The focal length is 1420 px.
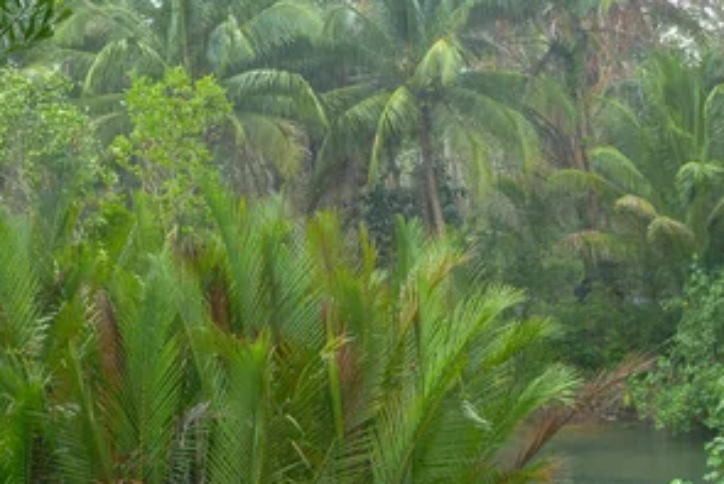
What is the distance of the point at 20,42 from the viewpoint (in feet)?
8.98

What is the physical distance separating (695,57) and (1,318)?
20437mm

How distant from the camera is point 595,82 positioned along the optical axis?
28.6 meters

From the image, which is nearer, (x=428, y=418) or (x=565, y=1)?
(x=428, y=418)

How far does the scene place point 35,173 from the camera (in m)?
16.4

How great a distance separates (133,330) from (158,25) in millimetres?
15991

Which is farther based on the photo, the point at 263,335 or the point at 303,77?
the point at 303,77

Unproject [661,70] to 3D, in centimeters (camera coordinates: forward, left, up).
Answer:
(2201, -462, 265)

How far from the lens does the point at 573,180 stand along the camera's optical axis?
22.5 meters

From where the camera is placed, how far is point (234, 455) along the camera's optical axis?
822cm

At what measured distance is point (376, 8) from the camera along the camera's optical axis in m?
24.8

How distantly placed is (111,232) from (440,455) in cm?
306

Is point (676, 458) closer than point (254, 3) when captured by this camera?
Yes

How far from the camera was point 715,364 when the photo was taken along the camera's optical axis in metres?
17.1

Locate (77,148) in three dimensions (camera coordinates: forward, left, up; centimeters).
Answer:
(1706, 341, 111)

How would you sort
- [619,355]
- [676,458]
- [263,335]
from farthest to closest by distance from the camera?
[619,355] → [676,458] → [263,335]

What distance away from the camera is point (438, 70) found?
22.8 m

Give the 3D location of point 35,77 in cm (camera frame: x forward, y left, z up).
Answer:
(1819, 416, 209)

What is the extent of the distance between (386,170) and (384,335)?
17.9m

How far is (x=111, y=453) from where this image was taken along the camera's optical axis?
8.24 m

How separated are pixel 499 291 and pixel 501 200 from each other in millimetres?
16135

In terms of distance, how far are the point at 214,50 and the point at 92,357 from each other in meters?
15.0

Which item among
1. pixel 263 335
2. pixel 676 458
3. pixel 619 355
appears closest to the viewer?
pixel 263 335
